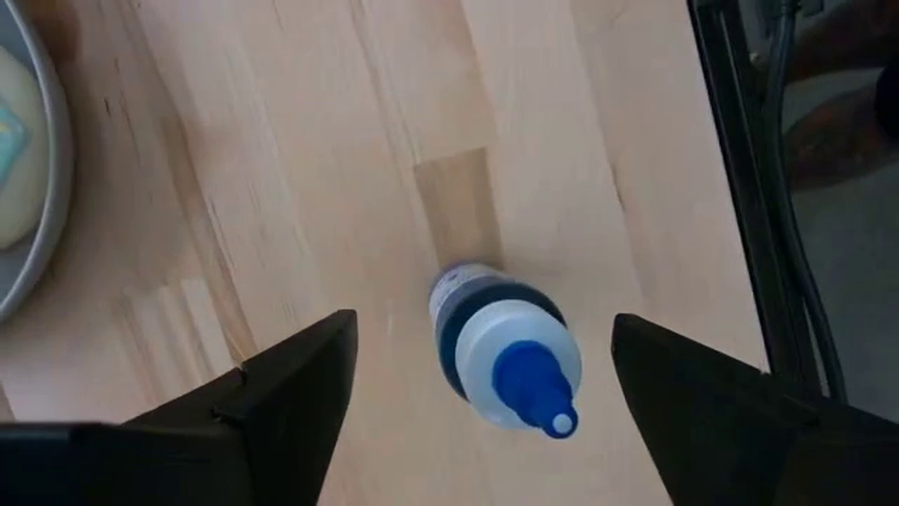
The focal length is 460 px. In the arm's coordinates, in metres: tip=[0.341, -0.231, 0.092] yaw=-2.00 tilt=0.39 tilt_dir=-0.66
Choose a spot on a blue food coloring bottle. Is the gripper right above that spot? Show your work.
Blue food coloring bottle: pixel (502, 357)
Spot straight below the gripper: (495, 336)
Offset right in the image ≈ 0.000 m
Offset up in the image ≈ -0.002 m
Image right, in the arm's axes = (cos(yaw), sin(yaw)) = (cos(-2.00), sin(-2.00)) = (-0.416, -0.909)
Image up, in the arm's axes = (-sin(yaw), cos(yaw)) = (0.909, -0.416)
Move = offset right × image right + offset up × image up = 0.000 × (-0.416, -0.909) + (-0.002) × (0.909, -0.416) = (-0.002, 0.001) m
New position = tip + move = (0.341, -0.231) + (-0.002, 0.001) = (0.339, -0.230) m
Length of the move = √((-0.002)² + 0.001²) = 0.002 m
Lined up (within 0.02 m)? 0.002 < 0.02, so yes
